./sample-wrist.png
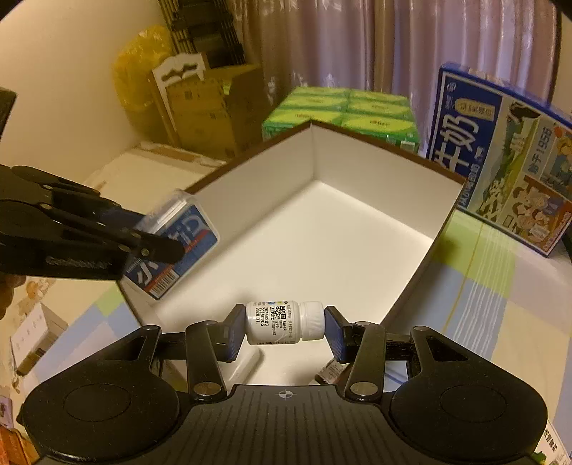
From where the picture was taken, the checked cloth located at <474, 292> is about 29.0 centimeters away.
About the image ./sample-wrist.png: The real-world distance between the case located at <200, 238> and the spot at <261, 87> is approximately 109.3 centimeters.
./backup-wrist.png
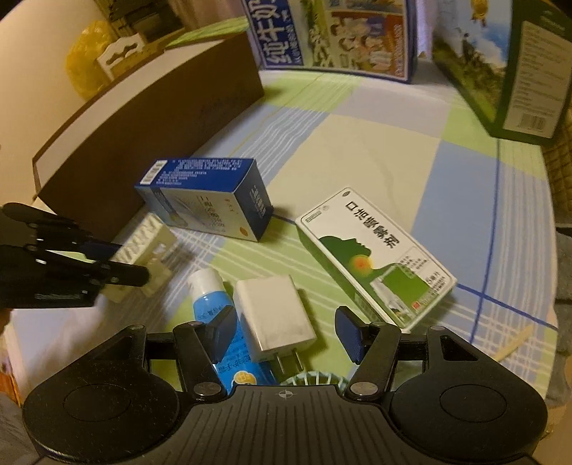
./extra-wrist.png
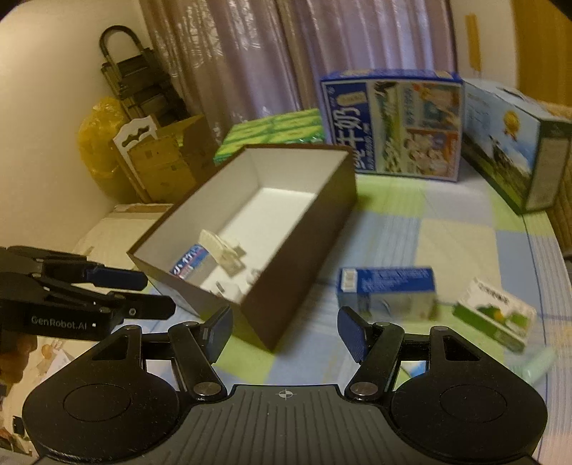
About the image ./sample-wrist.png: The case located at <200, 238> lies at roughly 21.0 centimeters from the camera.
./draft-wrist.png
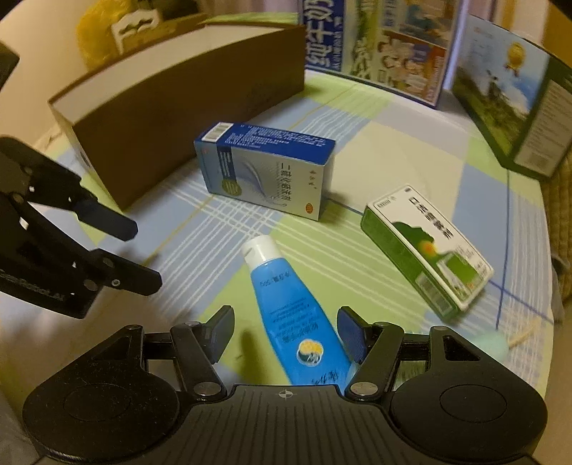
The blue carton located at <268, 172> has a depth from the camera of 21.5 centimeters.
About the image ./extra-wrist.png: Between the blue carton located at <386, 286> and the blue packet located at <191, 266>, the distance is 31.7 centimeters.
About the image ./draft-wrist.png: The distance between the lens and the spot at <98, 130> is 18.1 centimeters.
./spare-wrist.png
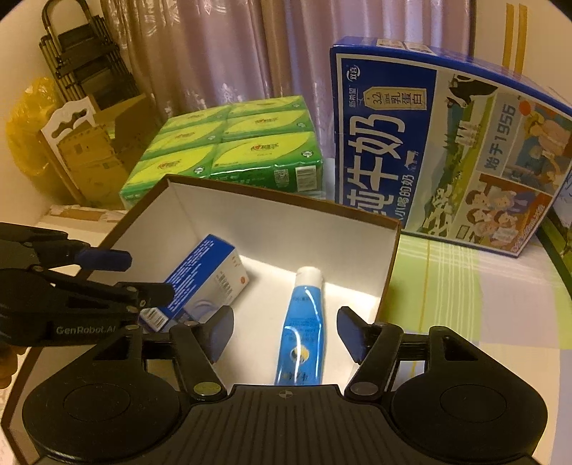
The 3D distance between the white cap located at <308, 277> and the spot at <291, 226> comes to 6.0 centimeters.
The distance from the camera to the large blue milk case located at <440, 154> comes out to 22.7 centimeters.
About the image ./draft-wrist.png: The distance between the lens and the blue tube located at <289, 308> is 18.0 centimeters.
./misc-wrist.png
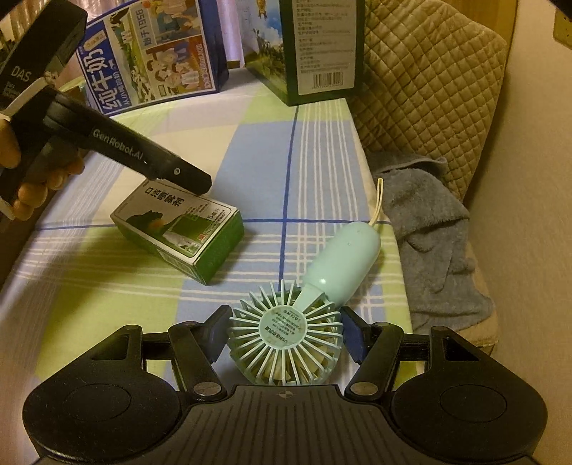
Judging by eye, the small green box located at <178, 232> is 19.0 centimeters from the camera.
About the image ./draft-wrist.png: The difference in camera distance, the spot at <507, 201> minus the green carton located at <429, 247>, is 6.8 centimeters.
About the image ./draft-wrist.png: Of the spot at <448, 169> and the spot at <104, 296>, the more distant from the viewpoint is the spot at <448, 169>.
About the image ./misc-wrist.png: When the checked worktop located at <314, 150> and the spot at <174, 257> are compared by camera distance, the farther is the checked worktop located at <314, 150>.
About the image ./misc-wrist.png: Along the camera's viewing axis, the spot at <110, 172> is 30.5 centimeters out.
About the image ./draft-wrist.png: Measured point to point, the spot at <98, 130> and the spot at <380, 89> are 45.1 centimeters apart.
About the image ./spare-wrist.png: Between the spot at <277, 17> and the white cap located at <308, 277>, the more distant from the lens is the spot at <277, 17>.
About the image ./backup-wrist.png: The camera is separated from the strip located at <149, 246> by 21.0 centimeters.
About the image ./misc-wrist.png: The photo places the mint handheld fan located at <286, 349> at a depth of 11.5 centimeters.
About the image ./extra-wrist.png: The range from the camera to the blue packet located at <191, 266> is 44.3 centimeters.
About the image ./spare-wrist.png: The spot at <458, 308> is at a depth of 25.7 centimeters.
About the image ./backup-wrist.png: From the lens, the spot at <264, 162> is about 29.4 centimeters away.
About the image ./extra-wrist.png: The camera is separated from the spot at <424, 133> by 44.5 centimeters.
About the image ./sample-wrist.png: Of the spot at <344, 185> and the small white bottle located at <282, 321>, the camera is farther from the spot at <344, 185>.
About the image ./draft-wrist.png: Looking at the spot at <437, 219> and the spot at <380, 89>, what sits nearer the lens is the spot at <437, 219>.
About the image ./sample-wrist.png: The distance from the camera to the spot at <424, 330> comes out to 8.3 centimeters.
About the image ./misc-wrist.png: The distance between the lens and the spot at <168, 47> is 33.1 centimeters.
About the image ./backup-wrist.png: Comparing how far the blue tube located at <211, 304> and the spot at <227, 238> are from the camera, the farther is the spot at <227, 238>.
